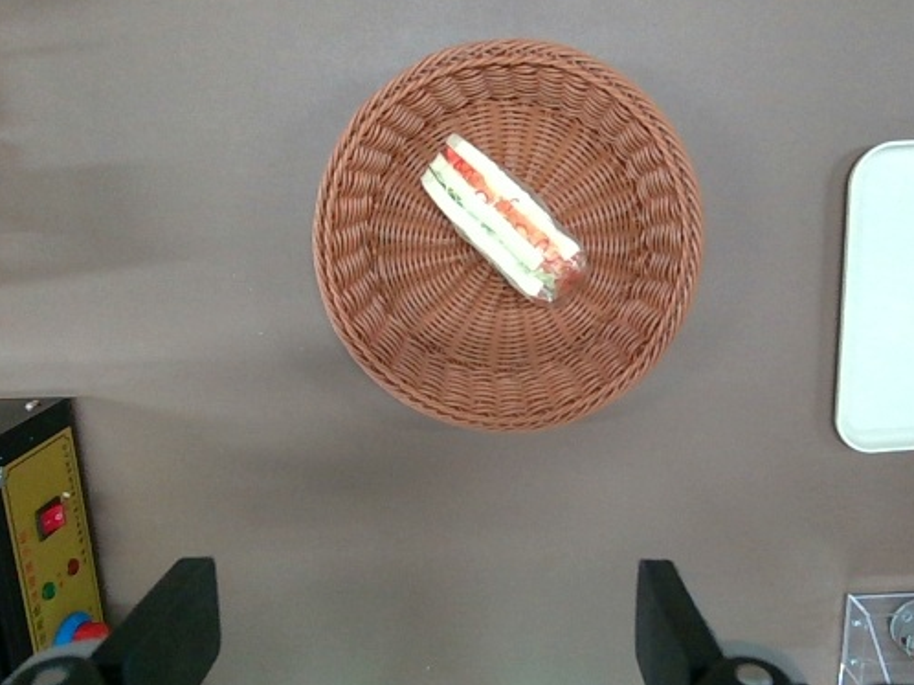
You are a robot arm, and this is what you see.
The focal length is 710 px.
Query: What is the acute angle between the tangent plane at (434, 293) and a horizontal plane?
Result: 1°.
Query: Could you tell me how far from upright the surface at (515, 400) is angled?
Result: 36°.
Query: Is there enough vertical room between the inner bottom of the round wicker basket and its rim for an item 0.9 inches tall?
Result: Yes.
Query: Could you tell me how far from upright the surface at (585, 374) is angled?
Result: 40°.
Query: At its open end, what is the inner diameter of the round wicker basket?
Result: 10.8 inches.
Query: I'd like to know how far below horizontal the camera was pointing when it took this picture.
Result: 77°.
